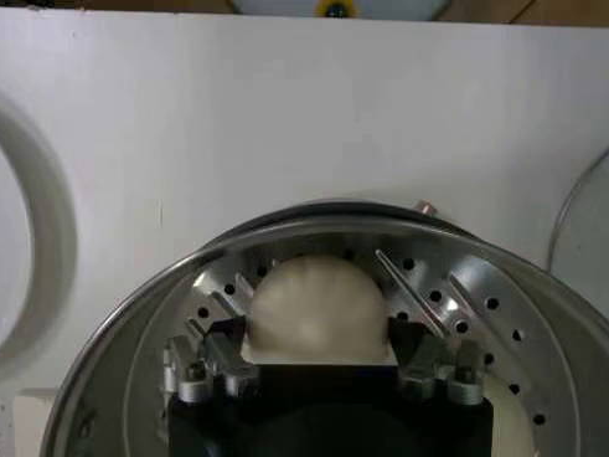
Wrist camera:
Need depth of point <545, 88> from the camera. [inches] 14.3
Work out whether point <271, 51> or the steamed baozi near <315, 307> is the more distant one. (Use 'null' if it's out of view.) point <271, 51>
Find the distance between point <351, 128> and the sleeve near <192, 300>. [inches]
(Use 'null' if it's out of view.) null
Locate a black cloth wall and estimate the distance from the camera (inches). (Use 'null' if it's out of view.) null
